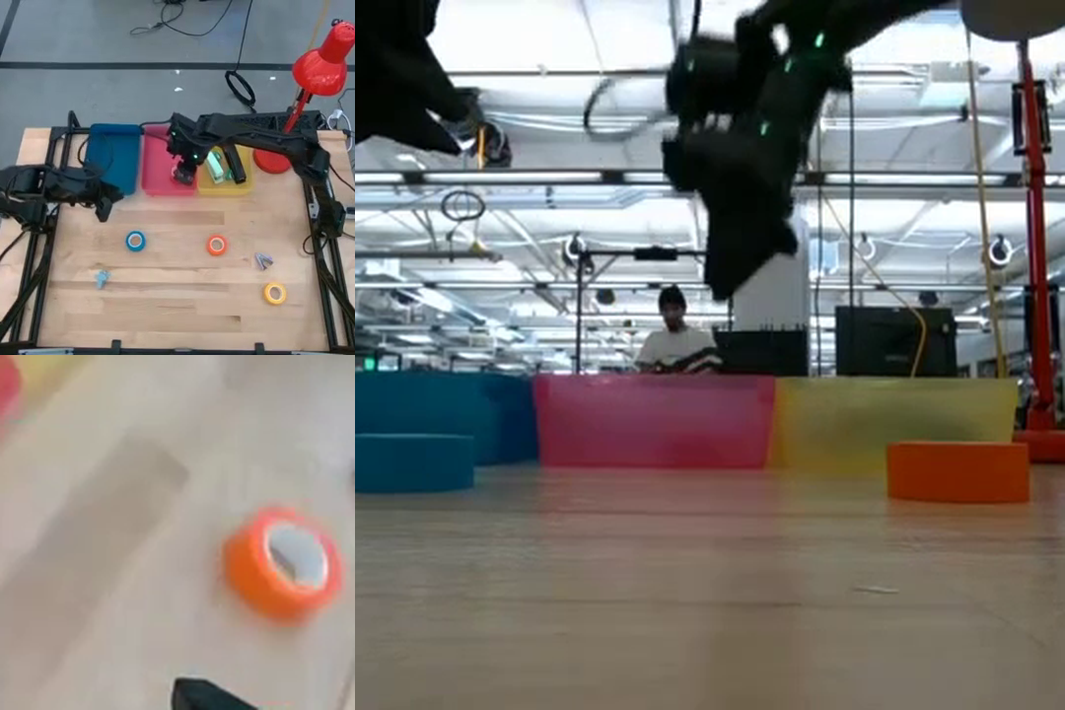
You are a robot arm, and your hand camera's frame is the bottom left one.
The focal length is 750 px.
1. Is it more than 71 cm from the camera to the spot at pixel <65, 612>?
No.
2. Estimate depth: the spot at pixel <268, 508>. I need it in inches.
19.5 in.
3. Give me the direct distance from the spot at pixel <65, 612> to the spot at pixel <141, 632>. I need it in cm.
4.3 cm.
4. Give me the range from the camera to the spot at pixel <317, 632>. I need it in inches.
18.0 in.
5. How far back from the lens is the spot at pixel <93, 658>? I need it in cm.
36.9 cm.
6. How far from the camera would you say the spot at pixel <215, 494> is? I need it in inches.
18.8 in.
